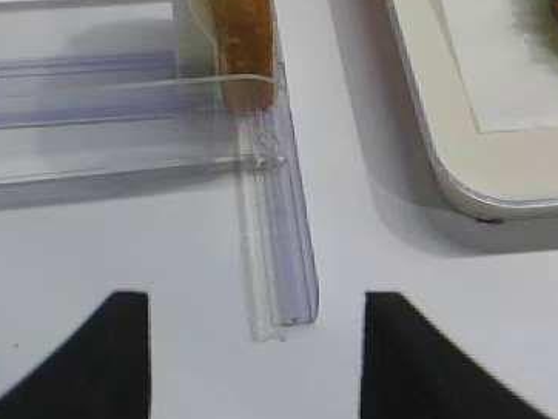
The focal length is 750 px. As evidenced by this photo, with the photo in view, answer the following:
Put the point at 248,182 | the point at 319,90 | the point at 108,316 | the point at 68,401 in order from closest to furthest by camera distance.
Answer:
the point at 68,401 → the point at 108,316 → the point at 248,182 → the point at 319,90

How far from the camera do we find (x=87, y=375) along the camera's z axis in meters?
0.089

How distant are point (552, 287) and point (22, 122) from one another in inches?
9.23

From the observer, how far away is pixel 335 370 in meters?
0.283

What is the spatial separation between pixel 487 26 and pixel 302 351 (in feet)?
0.623

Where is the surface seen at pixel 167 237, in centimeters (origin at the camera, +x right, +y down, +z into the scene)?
(-4.6, 1.2, 30.7)

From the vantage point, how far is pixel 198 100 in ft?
1.115

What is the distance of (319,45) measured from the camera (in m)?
0.364

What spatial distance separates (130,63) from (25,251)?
4.13 inches

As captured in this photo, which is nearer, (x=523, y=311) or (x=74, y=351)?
(x=74, y=351)

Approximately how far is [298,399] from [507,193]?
12.6 cm

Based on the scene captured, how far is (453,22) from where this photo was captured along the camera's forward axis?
1.214 feet

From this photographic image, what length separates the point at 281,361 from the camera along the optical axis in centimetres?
28.3

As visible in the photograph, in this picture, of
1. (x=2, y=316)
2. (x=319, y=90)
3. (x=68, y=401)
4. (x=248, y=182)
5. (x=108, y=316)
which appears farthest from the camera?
(x=319, y=90)

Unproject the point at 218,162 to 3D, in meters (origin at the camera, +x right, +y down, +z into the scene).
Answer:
(-0.027, -0.021, 0.327)

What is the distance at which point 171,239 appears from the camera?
30.7 centimetres

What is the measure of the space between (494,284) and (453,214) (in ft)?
0.110

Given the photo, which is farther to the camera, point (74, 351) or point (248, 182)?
point (248, 182)

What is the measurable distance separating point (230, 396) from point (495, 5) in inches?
9.20

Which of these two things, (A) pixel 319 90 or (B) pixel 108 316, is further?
(A) pixel 319 90

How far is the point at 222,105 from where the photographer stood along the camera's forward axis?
0.310 metres

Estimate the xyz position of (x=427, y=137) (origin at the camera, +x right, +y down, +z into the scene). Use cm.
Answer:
(6.2, -3.0, 31.4)

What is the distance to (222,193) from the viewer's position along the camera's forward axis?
319 mm
